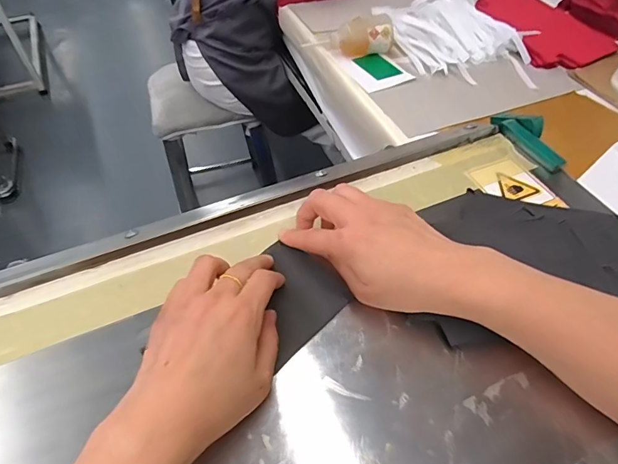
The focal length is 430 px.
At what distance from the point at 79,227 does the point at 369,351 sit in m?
1.82

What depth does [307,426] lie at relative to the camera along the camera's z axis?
277mm

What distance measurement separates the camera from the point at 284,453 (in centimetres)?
26.7

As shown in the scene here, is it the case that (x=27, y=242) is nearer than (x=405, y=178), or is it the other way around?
(x=405, y=178)

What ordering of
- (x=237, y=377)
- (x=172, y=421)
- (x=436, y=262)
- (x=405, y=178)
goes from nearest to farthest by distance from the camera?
(x=172, y=421) < (x=237, y=377) < (x=436, y=262) < (x=405, y=178)

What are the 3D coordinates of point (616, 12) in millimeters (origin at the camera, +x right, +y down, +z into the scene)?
(604, -430, 846)

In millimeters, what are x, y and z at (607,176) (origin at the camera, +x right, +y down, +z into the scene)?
(445, -82, 635)

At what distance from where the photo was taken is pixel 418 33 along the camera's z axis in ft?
2.81

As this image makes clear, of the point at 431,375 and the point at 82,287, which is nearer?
the point at 431,375

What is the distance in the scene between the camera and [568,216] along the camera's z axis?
1.181 feet

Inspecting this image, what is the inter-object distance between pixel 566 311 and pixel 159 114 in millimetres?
1174

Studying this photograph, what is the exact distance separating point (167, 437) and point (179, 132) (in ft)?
3.72

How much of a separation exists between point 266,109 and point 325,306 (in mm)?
936

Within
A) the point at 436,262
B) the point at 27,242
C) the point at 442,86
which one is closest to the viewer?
the point at 436,262

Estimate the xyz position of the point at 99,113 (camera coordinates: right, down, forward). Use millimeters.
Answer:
(-956, -541, 2016)

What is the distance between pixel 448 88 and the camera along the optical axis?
30.32 inches

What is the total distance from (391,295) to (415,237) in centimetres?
4.4

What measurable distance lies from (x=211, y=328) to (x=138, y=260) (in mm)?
134

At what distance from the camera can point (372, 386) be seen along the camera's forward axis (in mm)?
296

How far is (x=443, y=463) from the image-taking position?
26.5cm

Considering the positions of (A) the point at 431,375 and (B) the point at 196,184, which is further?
(B) the point at 196,184

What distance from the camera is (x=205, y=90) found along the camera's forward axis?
114.8 cm

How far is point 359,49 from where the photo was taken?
80.8 cm
